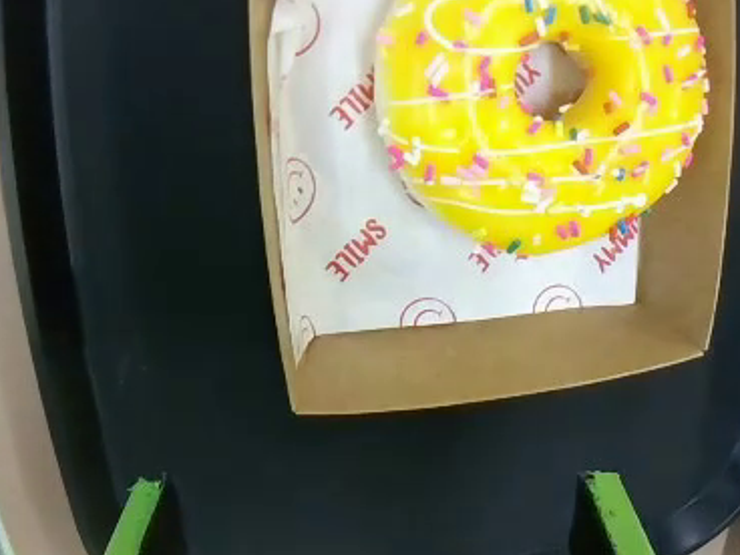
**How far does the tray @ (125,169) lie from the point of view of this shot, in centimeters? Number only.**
20

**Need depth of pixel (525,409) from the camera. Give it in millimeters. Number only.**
246

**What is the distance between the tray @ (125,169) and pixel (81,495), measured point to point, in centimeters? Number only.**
11

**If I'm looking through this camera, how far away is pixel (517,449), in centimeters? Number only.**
25

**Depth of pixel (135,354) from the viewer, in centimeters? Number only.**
22

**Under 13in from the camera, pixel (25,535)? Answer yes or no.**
yes

